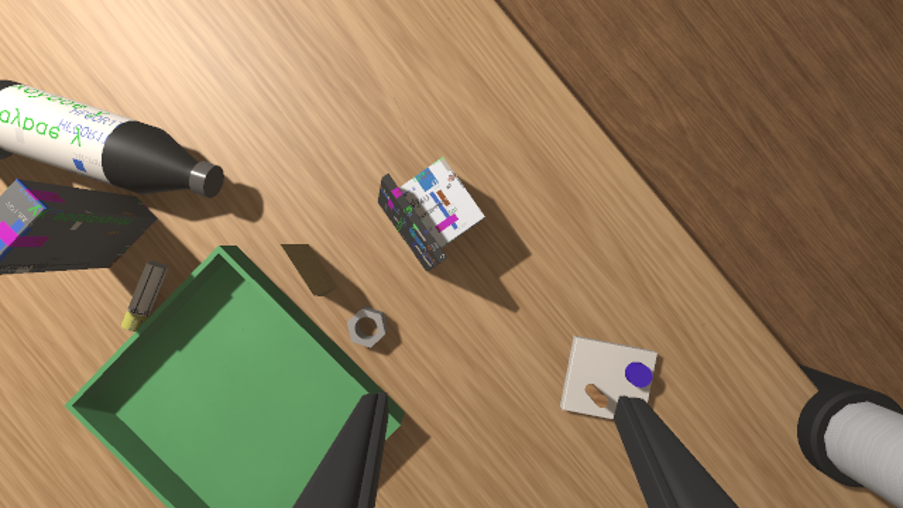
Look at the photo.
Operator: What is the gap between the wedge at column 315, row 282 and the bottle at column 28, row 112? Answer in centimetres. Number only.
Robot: 8.4
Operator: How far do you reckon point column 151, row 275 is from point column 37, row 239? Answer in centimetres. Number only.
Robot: 9.6
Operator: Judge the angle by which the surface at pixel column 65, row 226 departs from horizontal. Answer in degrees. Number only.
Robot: 90
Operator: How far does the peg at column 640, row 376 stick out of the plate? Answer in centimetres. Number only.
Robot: 1.1
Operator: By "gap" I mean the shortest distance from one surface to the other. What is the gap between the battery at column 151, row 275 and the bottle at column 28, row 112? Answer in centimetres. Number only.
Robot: 6.3
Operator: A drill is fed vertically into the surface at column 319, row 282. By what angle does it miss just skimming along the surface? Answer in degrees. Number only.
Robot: 0
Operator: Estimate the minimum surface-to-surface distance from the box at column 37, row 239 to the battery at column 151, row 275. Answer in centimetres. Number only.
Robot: 2.6
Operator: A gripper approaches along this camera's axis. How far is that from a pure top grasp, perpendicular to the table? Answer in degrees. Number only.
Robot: 2
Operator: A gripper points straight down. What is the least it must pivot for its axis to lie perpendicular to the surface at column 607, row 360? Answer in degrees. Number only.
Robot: 0
